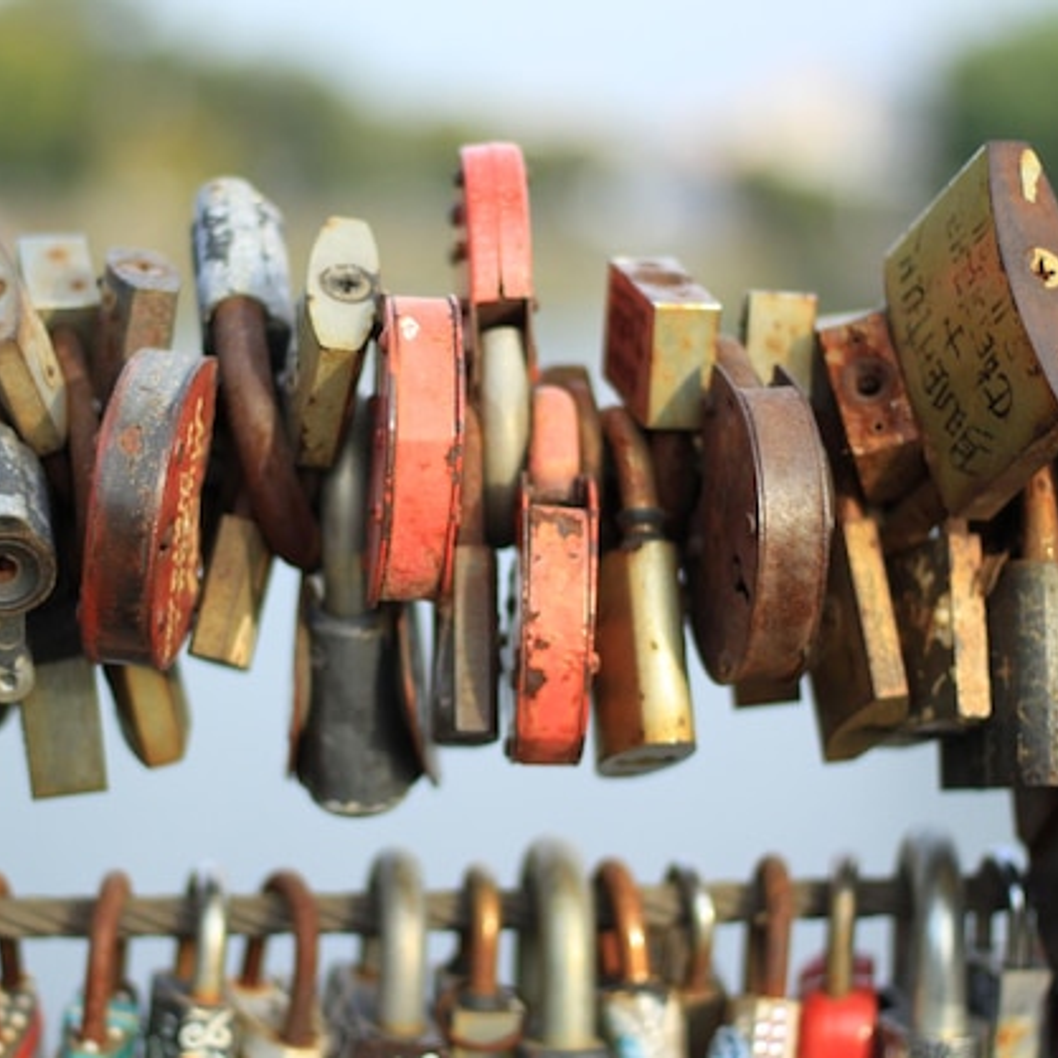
1. What's the spatial distance between the surface at (536,432) and the blurred lock at (993,328)? No need to be exact. Answer in a sentence.
The distance from the surface at (536,432) to the blurred lock at (993,328) is 11 centimetres.
2. What is the Euclidean distance between the red padlock at (554,589) and the padlock at (351,663)? No need to be exact. Answer in a sentence.
The red padlock at (554,589) and the padlock at (351,663) sit about 7 centimetres from each other.
3. How far is the surface at (630,369) located from the surface at (772,597)? No need to be exact. Answer in a sentence.
As the crow flies, the surface at (630,369) to the surface at (772,597) is 8 centimetres.
4. Let me know the depth of the padlock at (351,663). No need to be exact. Answer in a sentence.
By my estimate, the padlock at (351,663) is 75 centimetres from the camera.
5. What is the depth value of the blurred lock at (993,328)? No need to be exact. Tell me briefly.
The depth of the blurred lock at (993,328) is 70 centimetres.
